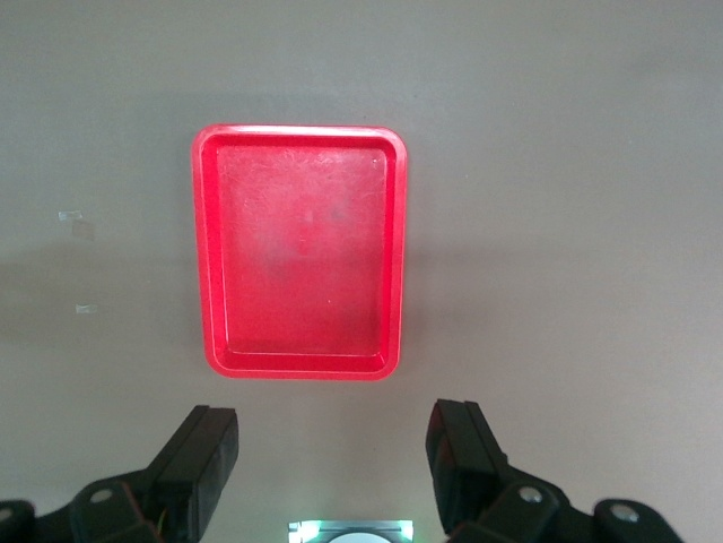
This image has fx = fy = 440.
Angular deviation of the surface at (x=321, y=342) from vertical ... 90 degrees
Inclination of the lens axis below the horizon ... 77 degrees
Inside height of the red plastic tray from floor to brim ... 1.1 in
